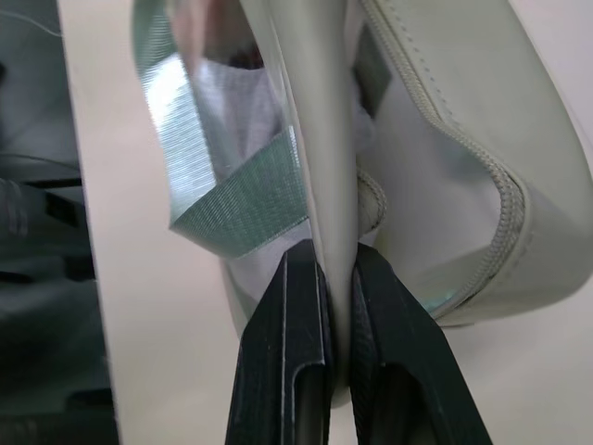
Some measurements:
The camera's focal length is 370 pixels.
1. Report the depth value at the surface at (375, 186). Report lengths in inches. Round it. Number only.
4
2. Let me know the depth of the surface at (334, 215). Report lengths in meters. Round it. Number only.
0.07
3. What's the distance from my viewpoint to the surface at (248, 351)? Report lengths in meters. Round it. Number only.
0.06
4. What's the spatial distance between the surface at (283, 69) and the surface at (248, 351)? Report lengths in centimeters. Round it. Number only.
6
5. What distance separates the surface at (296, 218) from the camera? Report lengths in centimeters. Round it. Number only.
11
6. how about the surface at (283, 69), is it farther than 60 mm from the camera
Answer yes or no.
yes
